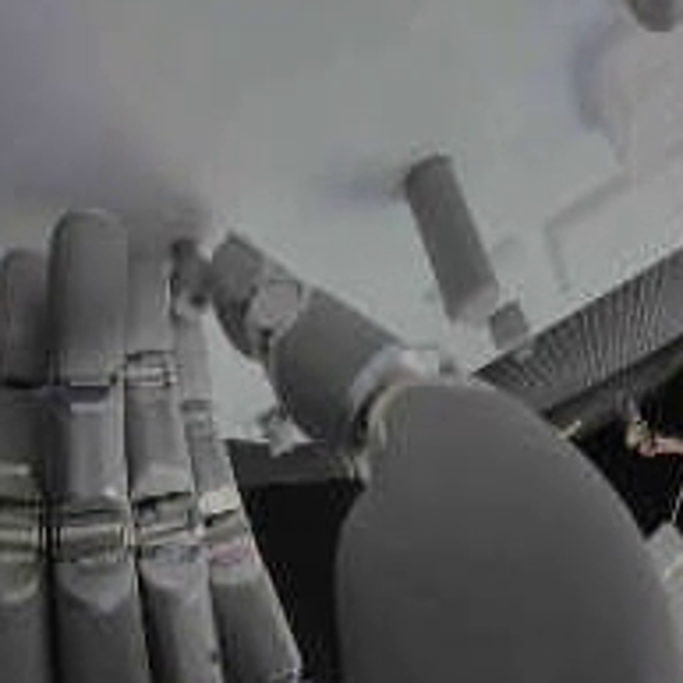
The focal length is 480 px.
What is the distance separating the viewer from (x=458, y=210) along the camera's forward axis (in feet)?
0.429

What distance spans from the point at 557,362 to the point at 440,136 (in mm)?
425

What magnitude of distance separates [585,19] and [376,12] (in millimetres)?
67

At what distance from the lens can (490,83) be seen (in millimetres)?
133

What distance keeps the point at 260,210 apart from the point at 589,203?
159mm

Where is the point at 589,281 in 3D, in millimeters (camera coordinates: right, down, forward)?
(171, -37, 305)

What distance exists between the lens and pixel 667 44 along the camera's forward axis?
0.134 m

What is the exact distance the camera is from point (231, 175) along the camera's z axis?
0.416 feet

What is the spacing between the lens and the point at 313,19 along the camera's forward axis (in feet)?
0.323

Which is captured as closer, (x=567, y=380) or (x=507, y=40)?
(x=507, y=40)

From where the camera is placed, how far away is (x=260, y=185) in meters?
0.135

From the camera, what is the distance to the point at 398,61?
11.7 centimetres

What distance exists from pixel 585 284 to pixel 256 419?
23.7 cm

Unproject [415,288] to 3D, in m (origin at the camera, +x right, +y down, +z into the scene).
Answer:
(0.036, -0.021, 0.226)

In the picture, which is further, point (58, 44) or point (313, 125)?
point (313, 125)

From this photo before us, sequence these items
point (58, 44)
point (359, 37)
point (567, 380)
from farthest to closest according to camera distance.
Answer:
1. point (567, 380)
2. point (359, 37)
3. point (58, 44)

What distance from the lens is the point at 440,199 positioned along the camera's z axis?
13.2cm
